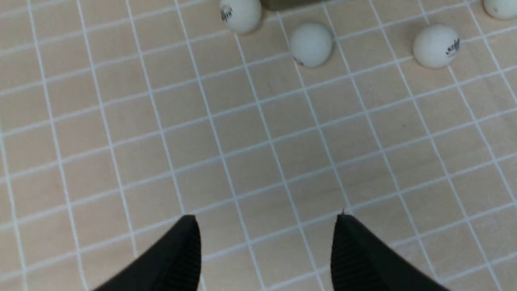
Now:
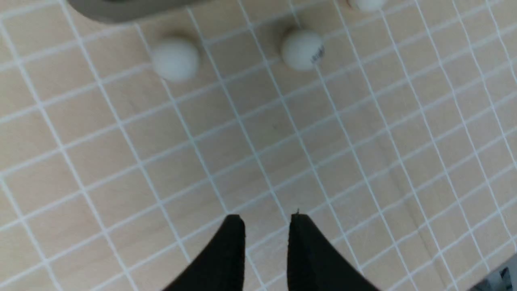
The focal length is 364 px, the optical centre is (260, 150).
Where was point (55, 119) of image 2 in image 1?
[210, 94]
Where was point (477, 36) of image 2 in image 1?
out of view
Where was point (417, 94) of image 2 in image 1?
out of view
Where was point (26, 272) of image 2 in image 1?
[161, 215]
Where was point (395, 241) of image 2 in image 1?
out of view
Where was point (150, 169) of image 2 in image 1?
[279, 146]
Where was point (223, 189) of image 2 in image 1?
[344, 178]
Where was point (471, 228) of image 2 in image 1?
out of view
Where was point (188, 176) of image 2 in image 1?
[312, 159]
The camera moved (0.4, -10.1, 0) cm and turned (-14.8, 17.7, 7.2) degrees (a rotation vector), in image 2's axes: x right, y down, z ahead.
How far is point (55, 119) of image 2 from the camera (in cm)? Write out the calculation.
Same point in image 1: (210, 94)
Lens distortion: small
Without the rotation = (210, 94) rotated by (14.8, -17.7, -7.2) degrees = (61, -5)
Disparity in y = -5 - 119 = -124 px
Pixels from centre = -5 - 150 = -155 px
Depth = (focal length * move down - pixels from centre * move ahead) / disparity = (364 * (-10.1) - (-155) * 0) / (-124) = (-3676.4 - 0) / (-124) = -3676.4 / (-124) = 29.6 cm
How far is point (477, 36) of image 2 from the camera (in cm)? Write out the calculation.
Same point in image 1: out of view, so can't triangulate
Depth by eye: about 42.9 cm
